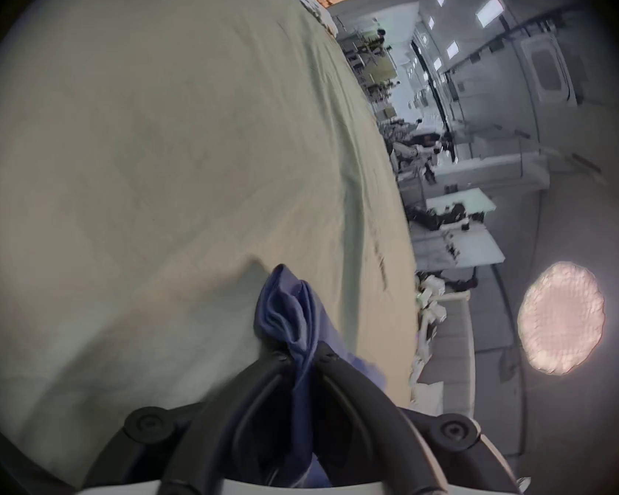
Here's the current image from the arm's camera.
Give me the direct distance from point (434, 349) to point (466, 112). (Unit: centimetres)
approximately 778.6 cm
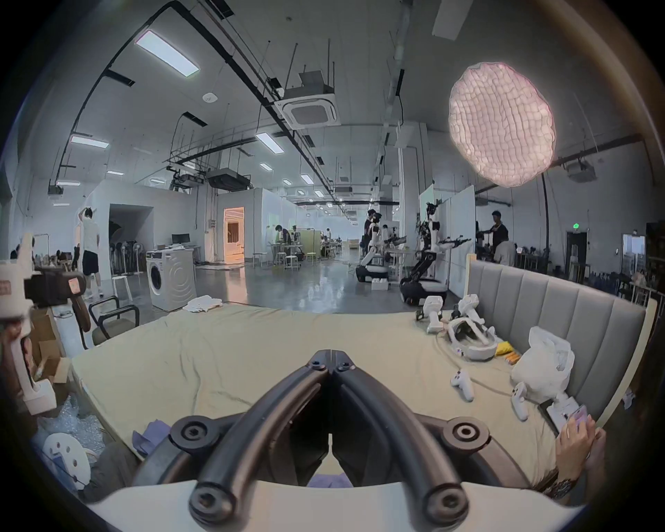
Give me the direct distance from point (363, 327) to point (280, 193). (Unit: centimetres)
approximately 801.5 cm
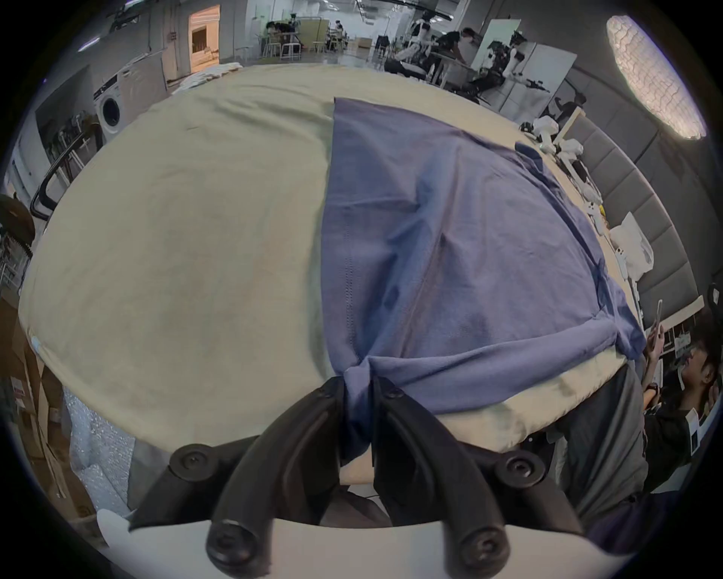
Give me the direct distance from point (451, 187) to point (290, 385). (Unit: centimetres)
approximately 23.6 cm
